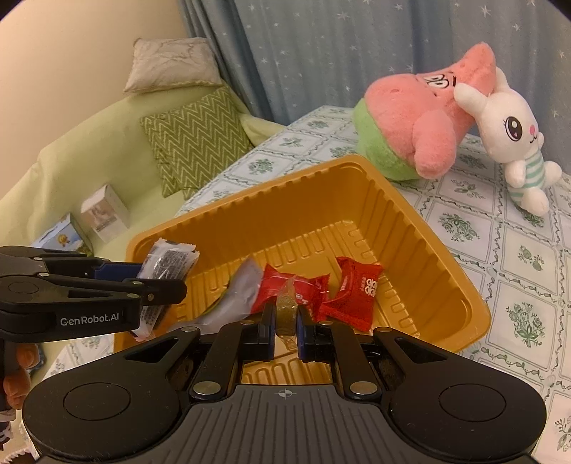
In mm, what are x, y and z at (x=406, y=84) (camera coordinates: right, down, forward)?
(148, -199, 257)

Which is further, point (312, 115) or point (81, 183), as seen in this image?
point (81, 183)

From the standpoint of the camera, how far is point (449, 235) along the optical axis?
254mm

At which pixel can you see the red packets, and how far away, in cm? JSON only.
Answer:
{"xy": [321, 292], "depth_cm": 22.0}

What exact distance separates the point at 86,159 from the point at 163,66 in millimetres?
511

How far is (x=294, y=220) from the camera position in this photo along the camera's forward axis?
0.928 ft

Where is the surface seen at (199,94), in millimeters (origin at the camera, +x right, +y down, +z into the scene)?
(-370, -663, 987)

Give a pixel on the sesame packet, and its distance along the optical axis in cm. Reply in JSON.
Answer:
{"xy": [168, 262], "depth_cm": 20.1}

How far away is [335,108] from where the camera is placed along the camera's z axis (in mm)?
550

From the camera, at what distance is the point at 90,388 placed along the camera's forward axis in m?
0.05

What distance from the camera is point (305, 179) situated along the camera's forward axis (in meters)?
0.26

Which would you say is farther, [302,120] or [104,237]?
[104,237]

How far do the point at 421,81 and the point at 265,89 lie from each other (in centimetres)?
97.6

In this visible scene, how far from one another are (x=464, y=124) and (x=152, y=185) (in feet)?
3.90

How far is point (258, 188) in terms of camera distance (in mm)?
262

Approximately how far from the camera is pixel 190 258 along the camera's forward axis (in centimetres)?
20.8

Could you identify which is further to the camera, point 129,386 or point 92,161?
point 92,161

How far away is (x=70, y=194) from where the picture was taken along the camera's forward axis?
2.768 ft

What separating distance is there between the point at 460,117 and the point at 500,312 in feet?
0.75
